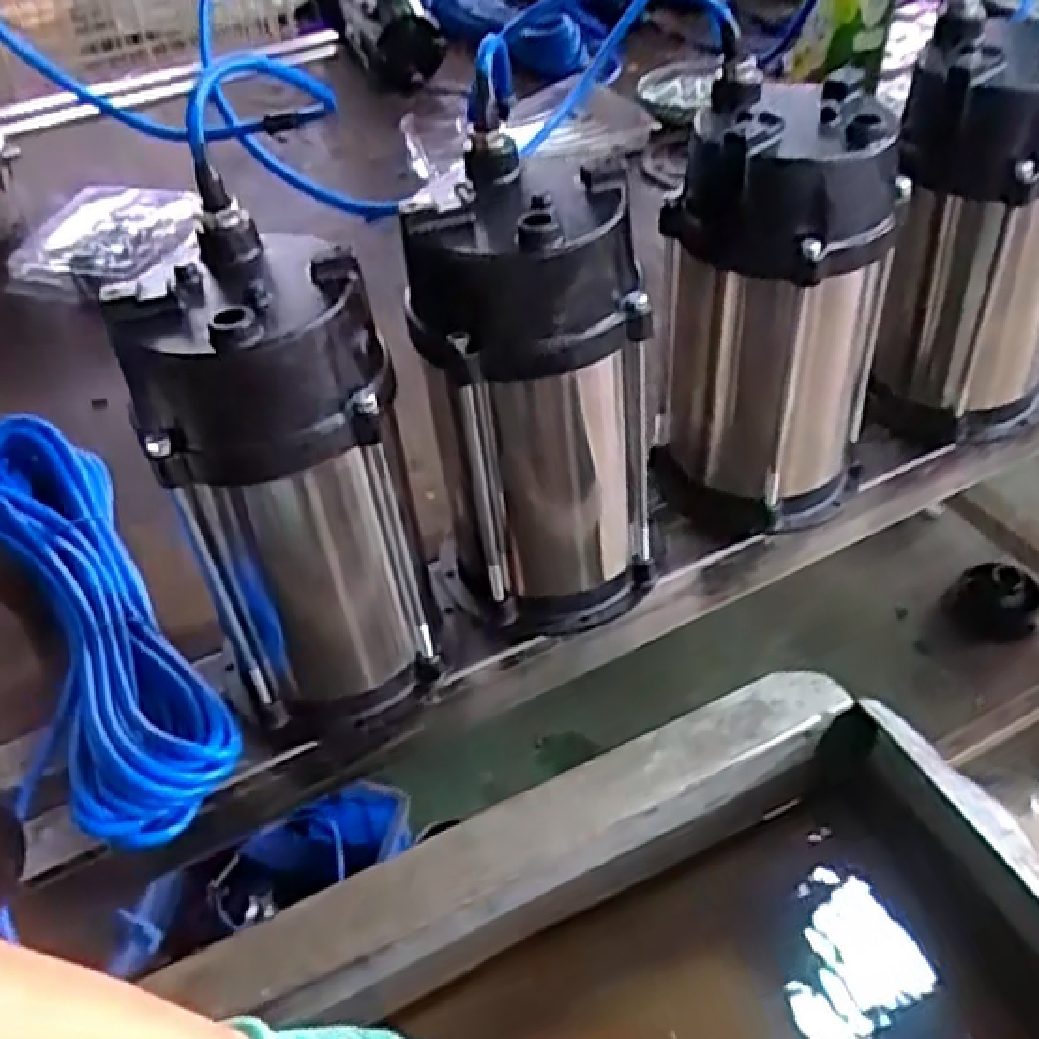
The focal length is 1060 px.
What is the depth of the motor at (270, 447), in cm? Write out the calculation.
Edge pixels: (197, 164), (386, 709)
Physical size ~ 30.3 cm
Apparent size = sqrt((386 - 197)**2 + (709 - 164)**2) = 577 px
Depth = focal length * physical size / apparent size = 1060 * 30.3 / 577 = 55.7 cm
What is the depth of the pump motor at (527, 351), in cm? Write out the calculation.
Edge pixels: (493, 131), (586, 627)
Physical size ~ 28.5 cm
Apparent size = sqrt((586 - 493)**2 + (627 - 131)**2) = 505 px
Depth = focal length * physical size / apparent size = 1060 * 28.5 / 505 = 59.8 cm
